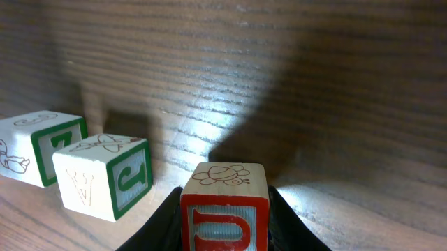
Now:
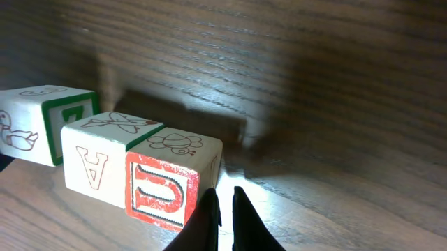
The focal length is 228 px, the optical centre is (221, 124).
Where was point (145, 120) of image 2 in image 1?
[130, 139]
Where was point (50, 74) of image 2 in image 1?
[46, 104]
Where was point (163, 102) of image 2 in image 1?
[143, 121]
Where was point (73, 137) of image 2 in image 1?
[63, 161]
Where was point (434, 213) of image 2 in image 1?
[412, 207]
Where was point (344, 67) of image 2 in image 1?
[301, 73]
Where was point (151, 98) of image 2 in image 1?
[133, 118]
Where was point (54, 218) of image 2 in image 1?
[66, 235]
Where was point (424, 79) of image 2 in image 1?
[379, 76]
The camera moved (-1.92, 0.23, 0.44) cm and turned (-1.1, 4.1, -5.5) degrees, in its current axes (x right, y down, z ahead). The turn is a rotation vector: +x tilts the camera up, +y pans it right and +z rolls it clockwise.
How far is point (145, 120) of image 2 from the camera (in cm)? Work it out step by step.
Match in image 1: (130, 139)
Lens distortion: small
Corrected for the turn = (130, 139) rotated by (1.1, -4.1, 5.5) degrees = (110, 125)
Shift in x = 110 − 145 = -35 px
Pixels from centre = 110 − 221 = -111 px
Depth = (focal length × move right − pixels from centre × move ahead) ÷ shift = (228 × (-1.92) − (-111) × 0.44) ÷ (-35) = (-437.76 − (-48.84)) ÷ (-35) = -388.92 ÷ (-35) = 11.1 cm
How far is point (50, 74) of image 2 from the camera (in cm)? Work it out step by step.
Match in image 1: (46, 104)
Lens distortion: small
Corrected for the turn = (46, 104) rotated by (1.1, -4.1, 5.5) degrees = (21, 80)
Shift in x = 21 − 50 = -29 px
Pixels from centre = 21 − 221 = -200 px
Depth = (focal length × move right − pixels from centre × move ahead) ÷ shift = (228 × (-1.92) − (-200) × 0.44) ÷ (-29) = (-437.76 − (-88)) ÷ (-29) = -349.76 ÷ (-29) = 12.1 cm
